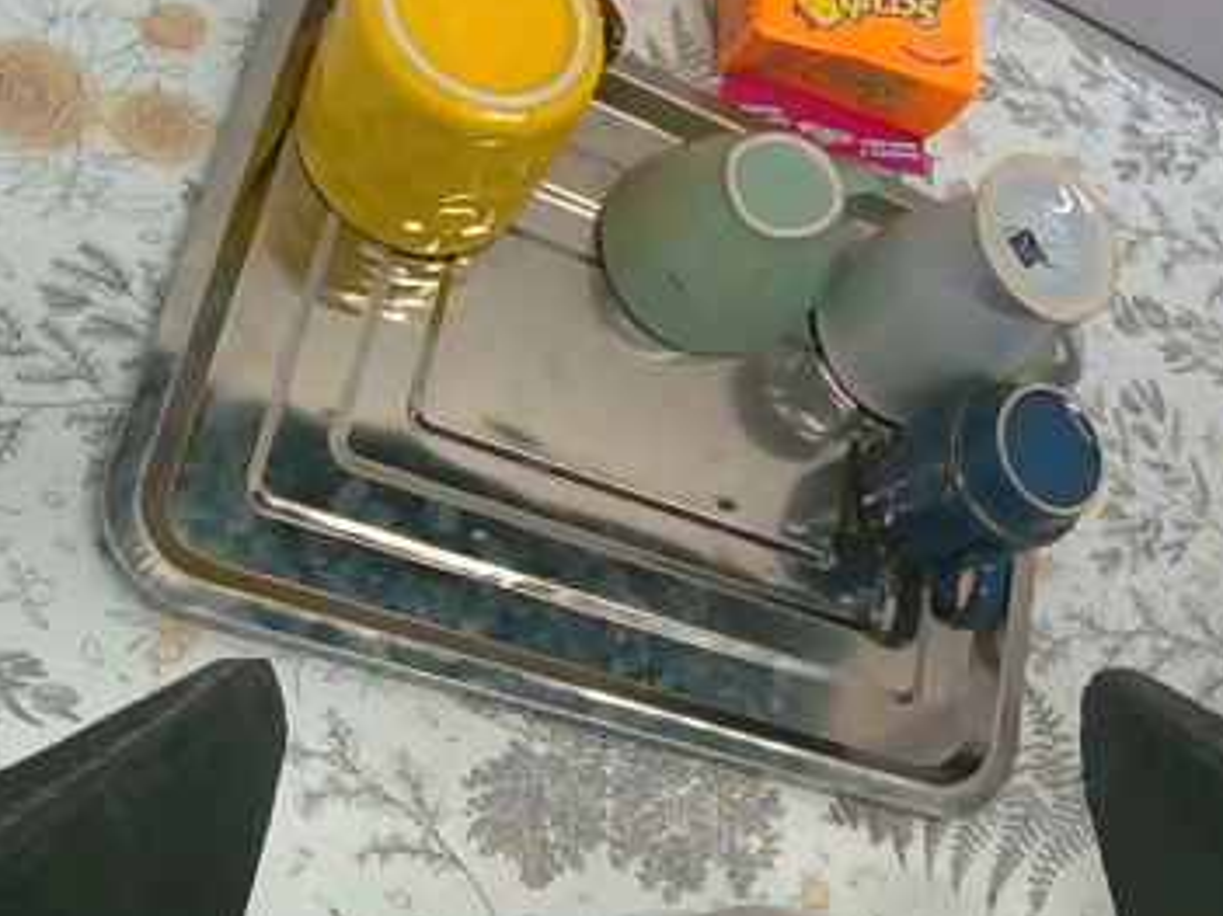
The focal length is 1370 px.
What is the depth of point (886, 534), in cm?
53.8
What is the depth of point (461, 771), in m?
0.455
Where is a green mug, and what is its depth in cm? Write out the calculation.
Position in the image: (719, 238)
Endpoints: (661, 343), (779, 134)
Apparent size = √((779 - 661)² + (343 - 134)²) = 240 px
Actual size ≈ 8.8 cm
Depth = focal length · actual size / apparent size = 1370 · 8.8 / 240 = 50.2 cm
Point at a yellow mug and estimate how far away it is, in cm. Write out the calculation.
Position in the image: (440, 67)
Endpoints: (328, 15), (558, 152)
Apparent size = √((558 - 328)² + (152 - 15)²) = 268 px
Actual size ≈ 8.3 cm
Depth = focal length · actual size / apparent size = 1370 · 8.3 / 268 = 42.4 cm
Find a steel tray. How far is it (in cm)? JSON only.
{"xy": [231, 520], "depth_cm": 43.9}
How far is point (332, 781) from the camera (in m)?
0.437
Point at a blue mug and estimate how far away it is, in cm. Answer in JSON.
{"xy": [980, 468], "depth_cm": 48.8}
